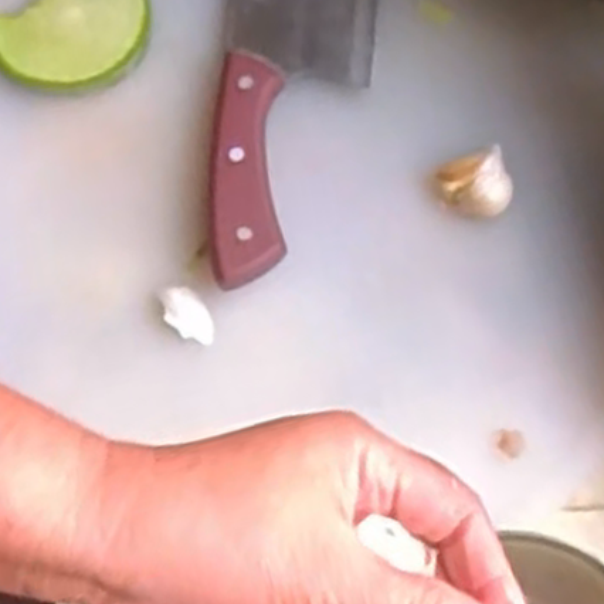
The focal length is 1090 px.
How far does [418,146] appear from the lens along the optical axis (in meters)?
0.530

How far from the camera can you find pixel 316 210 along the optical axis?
519mm

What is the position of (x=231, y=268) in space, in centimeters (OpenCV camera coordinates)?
(-3.1, -1.5, 49.4)

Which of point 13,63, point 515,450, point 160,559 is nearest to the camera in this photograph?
point 160,559

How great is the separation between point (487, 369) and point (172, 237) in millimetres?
160

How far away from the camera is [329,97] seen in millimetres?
533

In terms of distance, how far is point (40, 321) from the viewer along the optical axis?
1.687 ft

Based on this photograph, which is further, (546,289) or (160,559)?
(546,289)

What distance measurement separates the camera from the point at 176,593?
1.019ft

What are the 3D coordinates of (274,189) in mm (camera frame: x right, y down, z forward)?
(-13, -54, 521)

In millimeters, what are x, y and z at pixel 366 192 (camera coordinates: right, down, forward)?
(31, -53, 522)

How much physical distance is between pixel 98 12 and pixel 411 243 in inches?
7.76

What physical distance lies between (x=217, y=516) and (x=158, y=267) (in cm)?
22.5

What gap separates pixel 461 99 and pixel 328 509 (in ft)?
0.925

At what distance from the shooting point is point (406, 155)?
52.7cm

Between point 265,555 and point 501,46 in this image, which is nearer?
point 265,555

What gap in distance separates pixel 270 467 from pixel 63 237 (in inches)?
9.72

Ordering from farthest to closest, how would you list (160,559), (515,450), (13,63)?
1. (13,63)
2. (515,450)
3. (160,559)

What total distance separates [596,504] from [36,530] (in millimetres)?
273

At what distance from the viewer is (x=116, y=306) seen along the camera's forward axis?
51.4 cm

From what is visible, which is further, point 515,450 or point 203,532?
point 515,450

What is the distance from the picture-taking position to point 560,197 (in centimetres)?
53.1

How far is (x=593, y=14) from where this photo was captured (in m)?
0.552
